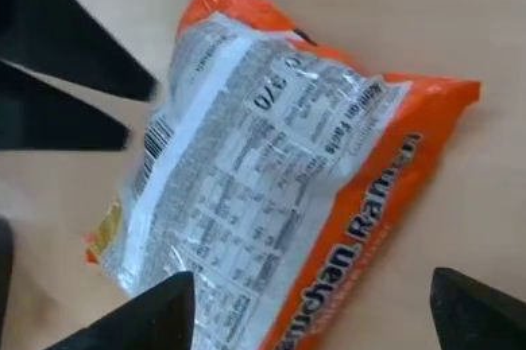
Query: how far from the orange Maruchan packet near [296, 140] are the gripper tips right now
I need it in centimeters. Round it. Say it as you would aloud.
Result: five centimetres
